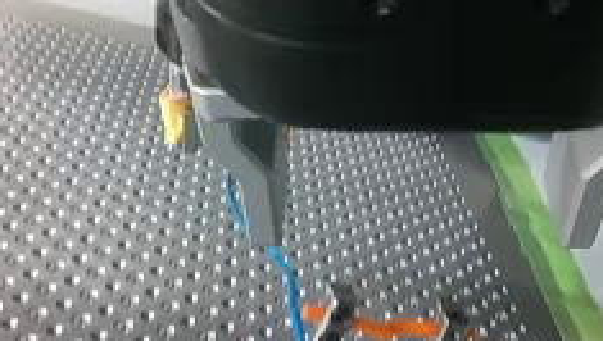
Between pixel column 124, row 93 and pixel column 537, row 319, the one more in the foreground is pixel column 537, row 319.
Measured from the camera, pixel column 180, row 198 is 0.507 m away.
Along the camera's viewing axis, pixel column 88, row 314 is 0.390 m out.
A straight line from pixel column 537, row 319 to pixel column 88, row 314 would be 0.269 m long.
